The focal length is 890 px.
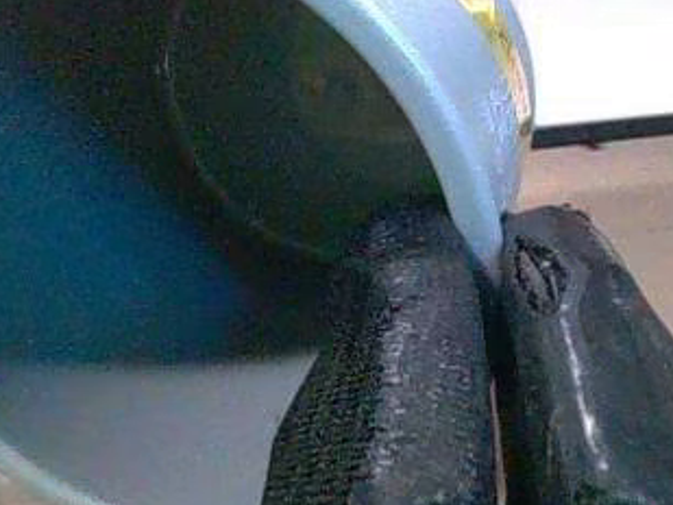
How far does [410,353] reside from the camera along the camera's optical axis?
0.07 m

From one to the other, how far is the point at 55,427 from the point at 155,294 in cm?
3.2

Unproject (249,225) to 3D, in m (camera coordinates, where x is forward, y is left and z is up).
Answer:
(0.157, 0.015, 0.005)

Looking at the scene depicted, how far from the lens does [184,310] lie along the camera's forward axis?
0.14 meters

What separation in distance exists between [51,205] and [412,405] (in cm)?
7.4

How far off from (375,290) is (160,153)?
3.27 inches

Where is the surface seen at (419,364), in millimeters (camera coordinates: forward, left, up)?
(68, -6, -8)

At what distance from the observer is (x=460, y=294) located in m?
0.07

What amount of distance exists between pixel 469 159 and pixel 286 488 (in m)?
0.03

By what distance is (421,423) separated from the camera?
0.06 m

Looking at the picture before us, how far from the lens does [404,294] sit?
0.240 ft

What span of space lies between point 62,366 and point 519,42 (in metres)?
0.07

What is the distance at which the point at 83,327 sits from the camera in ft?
0.39

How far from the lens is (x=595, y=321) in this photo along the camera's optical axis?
0.07 metres

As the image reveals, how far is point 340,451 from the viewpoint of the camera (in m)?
0.06

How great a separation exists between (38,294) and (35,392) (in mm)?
13

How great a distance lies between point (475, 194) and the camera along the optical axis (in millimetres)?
79

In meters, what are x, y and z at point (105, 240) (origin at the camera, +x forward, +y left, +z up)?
(0.131, 0.033, 0.002)
